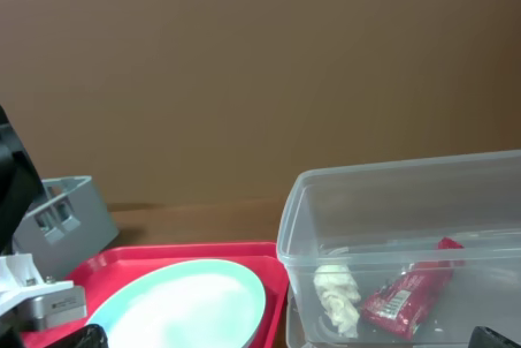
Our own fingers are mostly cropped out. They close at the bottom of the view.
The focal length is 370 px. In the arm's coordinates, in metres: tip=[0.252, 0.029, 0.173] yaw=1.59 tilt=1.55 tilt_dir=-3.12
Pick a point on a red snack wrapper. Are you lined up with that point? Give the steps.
Red snack wrapper: at (397, 307)
Where the gripper would land if it went straight down: below the image
Gap right in the image ≈ 0.064 m
Gap up in the image ≈ 0.156 m
Image right, in the arm's axes = (cos(yaw), sin(yaw)) = (cos(1.59), sin(1.59)) = (-0.019, 1.000)
Image up, in the arm's axes = (-sin(yaw), cos(yaw)) = (-1.000, -0.019)
Move = gap right × image right + gap up × image up = 0.064 × (-0.019, 1.000) + 0.156 × (-1.000, -0.019) = (-0.157, 0.061) m
New position = tip + move = (0.252, 0.029) + (-0.157, 0.061) = (0.095, 0.090) m
Length of the move = √((-0.157)² + 0.061²) = 0.168 m
Lined up (within 0.02 m)? 0.168 ≥ 0.02, so no
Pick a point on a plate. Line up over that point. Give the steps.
Plate: at (179, 320)
Where the gripper would land if it went straight down: below the image
Gap right in the image ≈ -0.142 m
Gap up in the image ≈ 0.224 m
Image right, in the arm's axes = (cos(yaw), sin(yaw)) = (cos(1.59), sin(1.59)) = (-0.019, 1.000)
Image up, in the arm's axes = (-sin(yaw), cos(yaw)) = (-1.000, -0.019)
Move = gap right × image right + gap up × image up = -0.142 × (-0.019, 1.000) + 0.224 × (-1.000, -0.019) = (-0.221, -0.146) m
New position = tip + move = (0.252, 0.029) + (-0.221, -0.146) = (0.031, -0.117) m
Length of the move = √((-0.221)² + (-0.146)²) = 0.265 m
Lined up before the move (within 0.02 m)? 0.265 ≥ 0.02, so no
